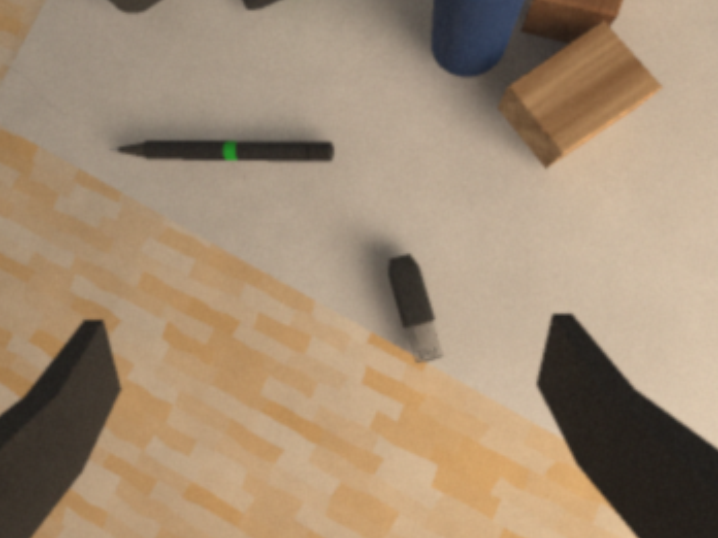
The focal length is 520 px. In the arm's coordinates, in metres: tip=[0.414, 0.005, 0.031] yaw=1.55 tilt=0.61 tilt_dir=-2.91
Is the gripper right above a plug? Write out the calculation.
Plug: pixel (413, 308)
Spot straight below the gripper: (365, 322)
Offset right in the image ≈ 0.021 m
Offset up in the image ≈ 0.007 m
Image right, in the arm's axes = (cos(yaw), sin(yaw)) = (cos(1.55), sin(1.55)) = (0.021, 1.000)
Image up, in the arm's axes = (-sin(yaw), cos(yaw)) = (-1.000, 0.021)
Move = offset right * image right + offset up * image up = 0.021 * (0.021, 1.000) + 0.007 * (-1.000, 0.021) = (-0.007, 0.021) m
New position = tip + move = (0.414, 0.005) + (-0.007, 0.021) = (0.407, 0.026) m
Distance to move = sqrt((-0.007)^2 + 0.021^2) = 0.022 m
Lined up (within 0.02 m)? 0.022 >= 0.02, so no
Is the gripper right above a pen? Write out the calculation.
Pen: pixel (232, 151)
Spot straight below the gripper: (365, 322)
Offset right in the image ≈ -0.060 m
Offset up in the image ≈ 0.080 m
Image right, in the arm's axes = (cos(yaw), sin(yaw)) = (cos(1.55), sin(1.55)) = (0.021, 1.000)
Image up, in the arm's axes = (-sin(yaw), cos(yaw)) = (-1.000, 0.021)
Move = offset right * image right + offset up * image up = -0.060 * (0.021, 1.000) + 0.080 * (-1.000, 0.021) = (-0.081, -0.058) m
New position = tip + move = (0.414, 0.005) + (-0.081, -0.058) = (0.333, -0.053) m
Distance to move = sqrt((-0.081)^2 + (-0.058)^2) = 0.100 m
Lined up (within 0.02 m)? 0.100 >= 0.02, so no
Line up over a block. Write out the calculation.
Block: pixel (576, 93)
Spot straight below the gripper: (365, 322)
Offset right in the image ≈ 0.086 m
Offset up in the image ≈ 0.089 m
Image right, in the arm's axes = (cos(yaw), sin(yaw)) = (cos(1.55), sin(1.55)) = (0.021, 1.000)
Image up, in the arm's axes = (-sin(yaw), cos(yaw)) = (-1.000, 0.021)
Move = offset right * image right + offset up * image up = 0.086 * (0.021, 1.000) + 0.089 * (-1.000, 0.021) = (-0.087, 0.088) m
New position = tip + move = (0.414, 0.005) + (-0.087, 0.088) = (0.327, 0.093) m
Distance to move = sqrt((-0.087)^2 + 0.088^2) = 0.124 m
Lined up already (within 0.02 m)? 0.124 >= 0.02, so no
